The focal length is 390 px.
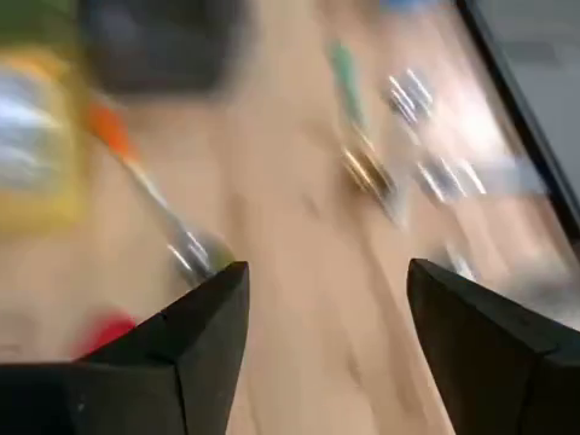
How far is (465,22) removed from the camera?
1.681 ft

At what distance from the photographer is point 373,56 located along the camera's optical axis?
0.45 meters

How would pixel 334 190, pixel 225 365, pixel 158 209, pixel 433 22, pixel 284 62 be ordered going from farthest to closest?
pixel 433 22 > pixel 284 62 > pixel 334 190 > pixel 158 209 > pixel 225 365

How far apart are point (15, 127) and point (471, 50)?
49.9cm

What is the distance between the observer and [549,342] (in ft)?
0.21

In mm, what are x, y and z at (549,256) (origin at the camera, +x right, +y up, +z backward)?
(269, -41, -399)

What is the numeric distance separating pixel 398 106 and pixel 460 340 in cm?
38.1

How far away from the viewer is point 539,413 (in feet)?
0.20

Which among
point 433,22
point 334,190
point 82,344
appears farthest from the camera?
point 433,22

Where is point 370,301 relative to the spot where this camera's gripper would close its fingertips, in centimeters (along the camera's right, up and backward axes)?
(5.5, -5.4, -22.7)

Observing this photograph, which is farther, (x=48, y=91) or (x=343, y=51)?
(x=343, y=51)

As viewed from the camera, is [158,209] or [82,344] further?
[158,209]

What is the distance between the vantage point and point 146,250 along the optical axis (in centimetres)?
30.8

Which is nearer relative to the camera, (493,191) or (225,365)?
(225,365)

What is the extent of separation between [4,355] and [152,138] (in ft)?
0.63

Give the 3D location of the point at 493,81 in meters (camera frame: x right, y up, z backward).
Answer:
(0.254, 0.170, -0.481)

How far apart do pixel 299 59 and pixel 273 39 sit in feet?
0.12

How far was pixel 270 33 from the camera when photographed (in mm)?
423

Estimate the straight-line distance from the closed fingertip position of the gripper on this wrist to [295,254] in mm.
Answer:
228

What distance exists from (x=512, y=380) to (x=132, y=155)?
327 mm

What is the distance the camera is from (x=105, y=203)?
0.32 meters

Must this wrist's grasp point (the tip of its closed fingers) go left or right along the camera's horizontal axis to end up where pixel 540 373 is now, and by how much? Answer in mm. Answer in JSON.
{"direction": "right", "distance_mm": 27}

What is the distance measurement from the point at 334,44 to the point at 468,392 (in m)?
0.43

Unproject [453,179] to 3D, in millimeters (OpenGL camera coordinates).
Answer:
(172, 40, -407)

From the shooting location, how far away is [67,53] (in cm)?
29.1

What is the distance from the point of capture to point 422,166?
0.41 m

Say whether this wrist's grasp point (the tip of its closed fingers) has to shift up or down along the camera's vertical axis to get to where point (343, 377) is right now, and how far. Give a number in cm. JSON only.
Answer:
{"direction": "down", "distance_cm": 10.7}
